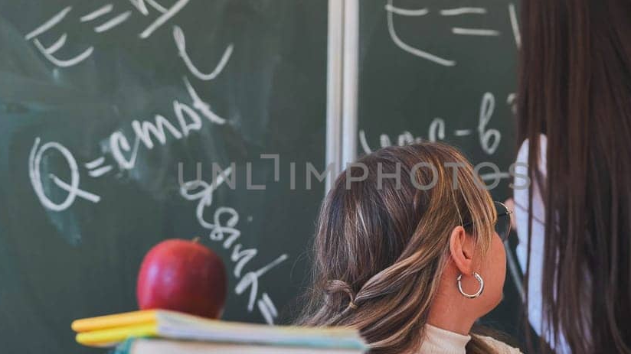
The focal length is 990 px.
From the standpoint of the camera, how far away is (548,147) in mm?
1917

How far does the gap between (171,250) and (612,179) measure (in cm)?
128

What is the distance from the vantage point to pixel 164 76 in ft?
6.53

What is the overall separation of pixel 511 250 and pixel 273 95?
583mm

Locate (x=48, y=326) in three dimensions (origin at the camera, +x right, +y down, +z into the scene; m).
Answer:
(-0.50, 0.28, 1.89)

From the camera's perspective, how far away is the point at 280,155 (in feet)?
6.57

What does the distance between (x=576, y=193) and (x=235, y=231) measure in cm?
66

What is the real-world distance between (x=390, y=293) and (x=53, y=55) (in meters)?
1.01

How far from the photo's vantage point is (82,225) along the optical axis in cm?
193

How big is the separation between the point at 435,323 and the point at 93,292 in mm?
858

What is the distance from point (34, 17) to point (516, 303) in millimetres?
1120

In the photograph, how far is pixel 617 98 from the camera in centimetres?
190

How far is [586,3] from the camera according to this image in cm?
203

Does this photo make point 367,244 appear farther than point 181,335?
Yes

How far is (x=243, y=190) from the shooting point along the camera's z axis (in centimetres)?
198

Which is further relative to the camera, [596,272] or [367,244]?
[596,272]

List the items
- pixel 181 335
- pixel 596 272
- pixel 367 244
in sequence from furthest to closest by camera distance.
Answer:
1. pixel 596 272
2. pixel 367 244
3. pixel 181 335

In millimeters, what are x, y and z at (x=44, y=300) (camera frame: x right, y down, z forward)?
(-511, 234, 1894)

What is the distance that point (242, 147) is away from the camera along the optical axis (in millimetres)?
1994

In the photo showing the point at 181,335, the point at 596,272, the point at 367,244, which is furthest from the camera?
the point at 596,272

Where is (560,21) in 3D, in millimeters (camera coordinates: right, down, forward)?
(502, -320, 2013)

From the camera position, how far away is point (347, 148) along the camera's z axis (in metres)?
2.01

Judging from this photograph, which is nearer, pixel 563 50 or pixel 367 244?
pixel 367 244
